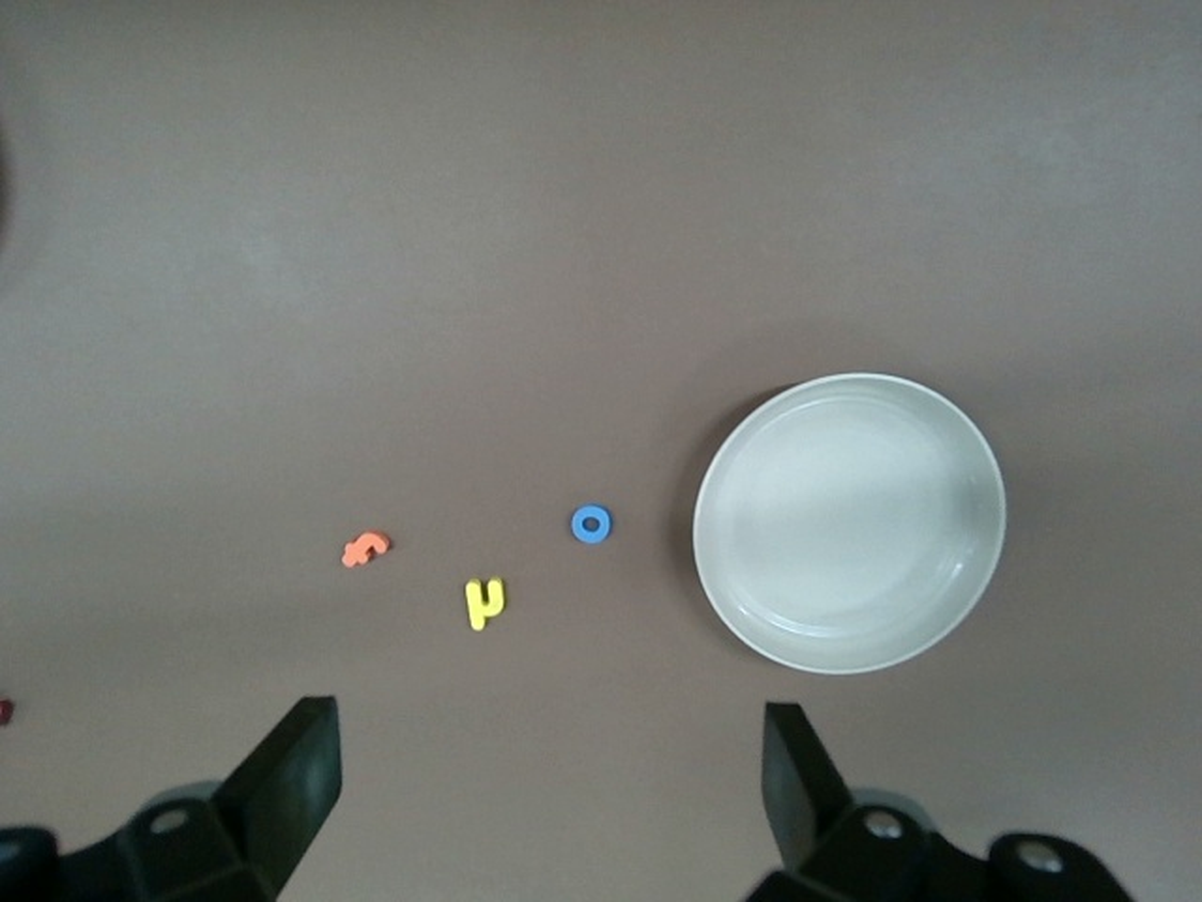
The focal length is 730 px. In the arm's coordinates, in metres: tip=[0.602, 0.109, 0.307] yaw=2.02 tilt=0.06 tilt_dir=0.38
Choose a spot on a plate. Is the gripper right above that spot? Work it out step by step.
Plate: pixel (849, 517)
Spot straight below the gripper: (585, 464)
Error right in the image: about 0.173 m
Error up in the image: about -0.037 m
Image right, in the arm's axes = (cos(yaw), sin(yaw)) = (cos(2.02), sin(2.02)) = (-0.434, 0.901)
Image up, in the arm's axes = (-sin(yaw), cos(yaw)) = (-0.901, -0.434)
Move = error right * image right + error up * image up = 0.173 * (-0.434, 0.901) + (-0.037) * (-0.901, -0.434) = (-0.042, 0.172) m
New position = tip + move = (0.602, 0.109) + (-0.042, 0.172) = (0.560, 0.281) m
Length of the move = sqrt((-0.042)^2 + 0.172^2) = 0.177 m
Lined up (within 0.02 m)? 0.177 >= 0.02, so no
